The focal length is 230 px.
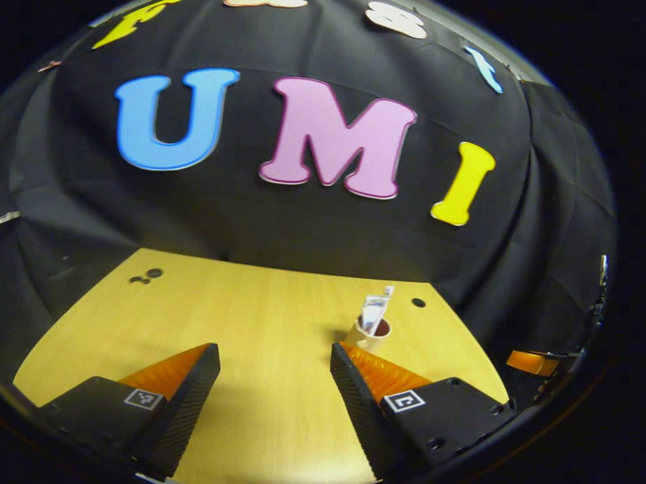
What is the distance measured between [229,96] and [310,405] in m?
0.722

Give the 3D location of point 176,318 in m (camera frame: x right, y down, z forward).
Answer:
(-0.315, 0.195, 0.395)

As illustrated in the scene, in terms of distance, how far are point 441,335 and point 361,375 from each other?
23.72 inches

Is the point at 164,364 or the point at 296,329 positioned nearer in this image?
the point at 164,364

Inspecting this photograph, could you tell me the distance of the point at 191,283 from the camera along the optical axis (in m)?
0.527

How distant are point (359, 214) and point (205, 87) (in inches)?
20.94

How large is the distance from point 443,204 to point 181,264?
0.832 metres

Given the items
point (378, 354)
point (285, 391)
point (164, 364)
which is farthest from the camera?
point (378, 354)

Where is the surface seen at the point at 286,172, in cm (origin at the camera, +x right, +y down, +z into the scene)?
(-7.9, -18.7, 50.6)

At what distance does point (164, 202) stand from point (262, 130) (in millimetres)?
342

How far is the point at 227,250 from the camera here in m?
0.626

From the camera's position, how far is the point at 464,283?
2.711 feet

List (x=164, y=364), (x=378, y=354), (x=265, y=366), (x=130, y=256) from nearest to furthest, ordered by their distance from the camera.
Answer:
(x=164, y=364), (x=265, y=366), (x=378, y=354), (x=130, y=256)

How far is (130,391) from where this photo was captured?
48 mm

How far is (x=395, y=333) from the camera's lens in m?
0.535

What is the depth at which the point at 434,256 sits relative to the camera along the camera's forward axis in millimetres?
736

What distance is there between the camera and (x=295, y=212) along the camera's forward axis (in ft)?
1.890

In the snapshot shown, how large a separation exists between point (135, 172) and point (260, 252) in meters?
0.450

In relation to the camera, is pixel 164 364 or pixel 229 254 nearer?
pixel 164 364

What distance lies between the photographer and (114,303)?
348mm

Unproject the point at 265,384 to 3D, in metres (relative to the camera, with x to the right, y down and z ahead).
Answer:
(-0.087, 0.287, 0.318)

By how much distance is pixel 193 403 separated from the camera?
0.070 m

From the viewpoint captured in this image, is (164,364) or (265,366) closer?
(164,364)
